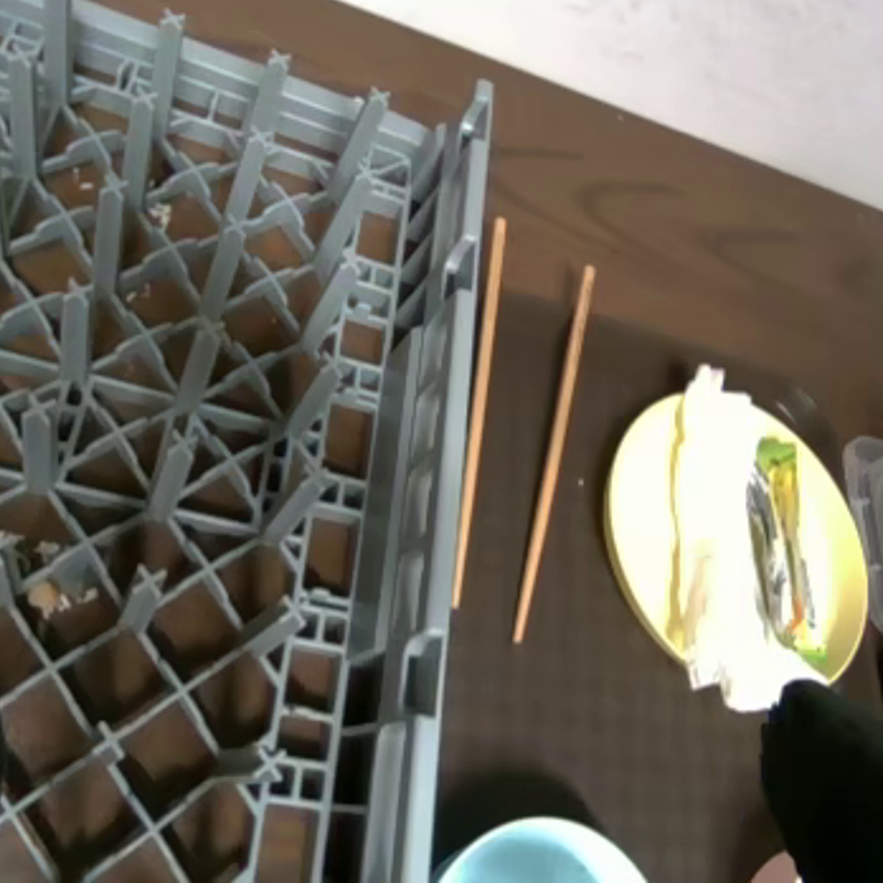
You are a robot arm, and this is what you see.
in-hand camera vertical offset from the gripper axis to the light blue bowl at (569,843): down by 24.6 centimetres
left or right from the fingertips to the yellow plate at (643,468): right
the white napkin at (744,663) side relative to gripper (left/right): right
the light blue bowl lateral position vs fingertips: right by 7.9 centimetres
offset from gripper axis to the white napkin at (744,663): right by 18.7 centimetres / down by 22.8 centimetres
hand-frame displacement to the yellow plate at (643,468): right by 15.3 centimetres / down by 16.7 centimetres / forward by 36.2 centimetres
